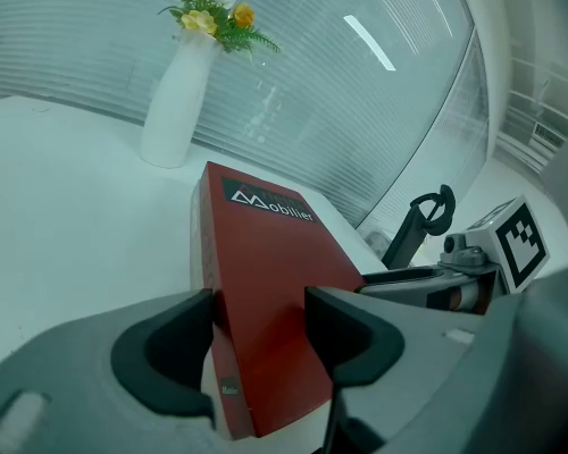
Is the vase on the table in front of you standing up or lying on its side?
The vase is standing upright.
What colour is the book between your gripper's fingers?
The book is red.
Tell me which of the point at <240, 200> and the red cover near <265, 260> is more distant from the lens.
point at <240, 200>
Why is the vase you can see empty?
It isn't; it holds flowers and greenery.
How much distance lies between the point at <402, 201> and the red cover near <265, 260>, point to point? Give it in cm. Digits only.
130.1
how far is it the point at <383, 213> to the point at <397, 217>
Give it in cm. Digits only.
21.3
